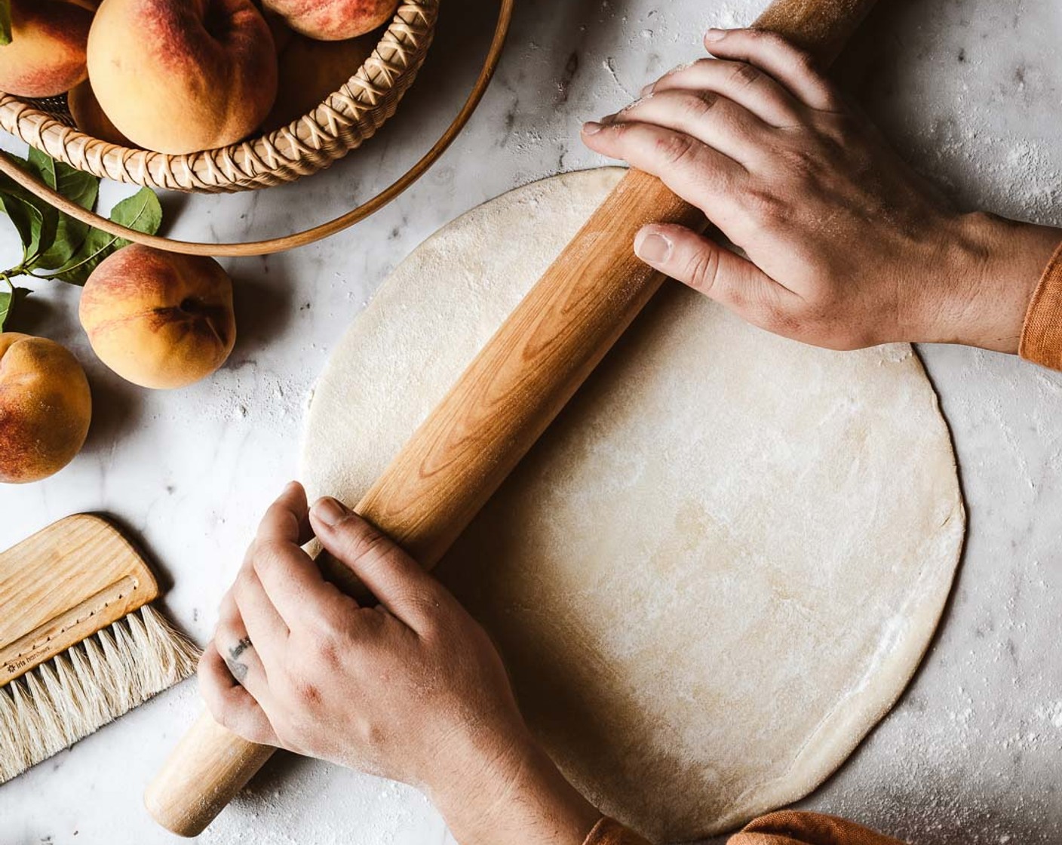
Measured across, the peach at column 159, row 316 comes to 69 millimetres.
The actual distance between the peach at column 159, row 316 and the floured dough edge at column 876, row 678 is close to 352 millimetres.
